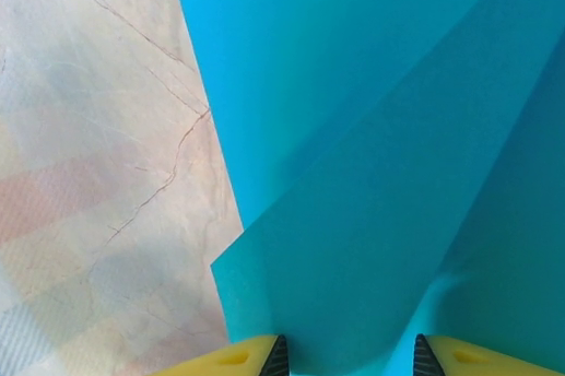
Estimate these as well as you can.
**The paper near (436, 150) closer than 100 millimetres to the fingertips?**
Yes

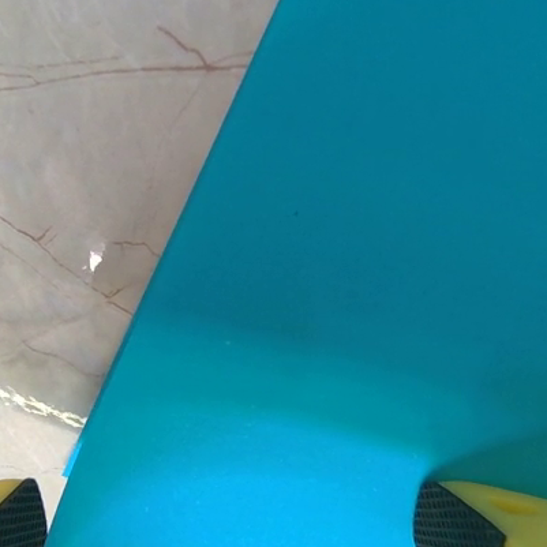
**The paper near (409, 247) closer than 30 millimetres to the fingertips?**
No

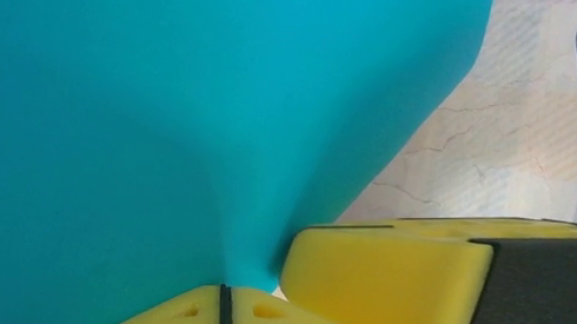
**The sheet near (148, 91) closer than 77 millimetres to the fingertips?**
Yes

